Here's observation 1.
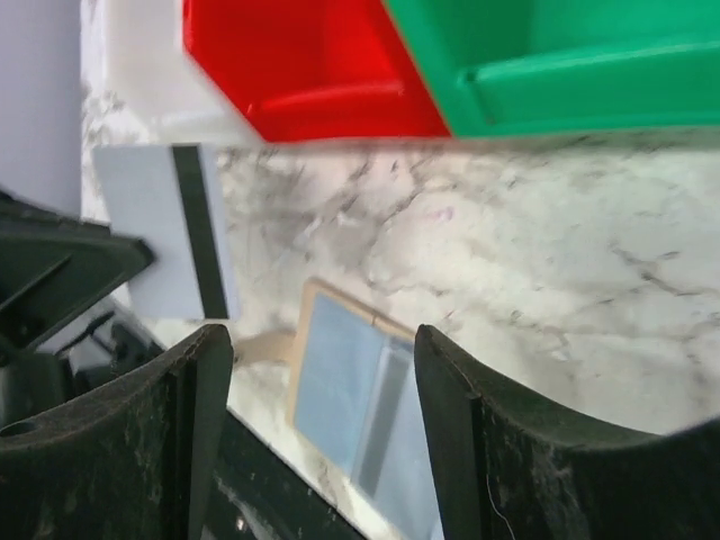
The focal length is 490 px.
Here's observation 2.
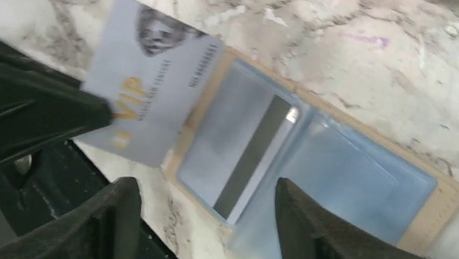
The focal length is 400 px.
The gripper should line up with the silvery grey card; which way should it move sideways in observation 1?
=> left
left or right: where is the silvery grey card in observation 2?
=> left
